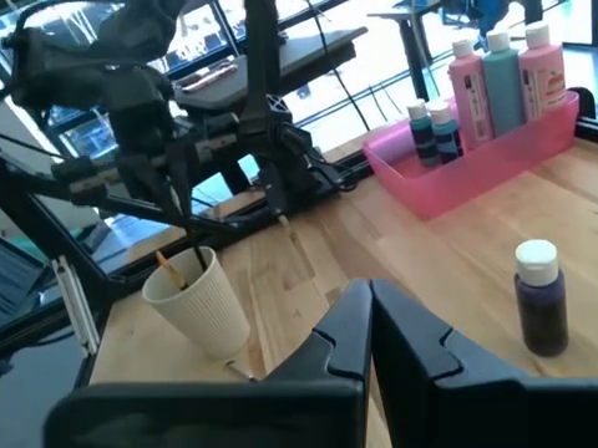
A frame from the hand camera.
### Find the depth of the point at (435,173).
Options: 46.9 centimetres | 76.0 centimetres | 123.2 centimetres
46.9 centimetres

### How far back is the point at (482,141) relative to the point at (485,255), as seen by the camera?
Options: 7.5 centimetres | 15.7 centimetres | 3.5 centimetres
15.7 centimetres

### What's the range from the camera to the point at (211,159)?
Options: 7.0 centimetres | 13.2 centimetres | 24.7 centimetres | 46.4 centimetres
46.4 centimetres

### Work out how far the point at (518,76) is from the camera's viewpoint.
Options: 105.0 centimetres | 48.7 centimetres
48.7 centimetres

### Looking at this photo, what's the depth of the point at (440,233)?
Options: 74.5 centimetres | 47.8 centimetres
47.8 centimetres

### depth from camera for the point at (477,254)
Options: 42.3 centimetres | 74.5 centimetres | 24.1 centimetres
42.3 centimetres

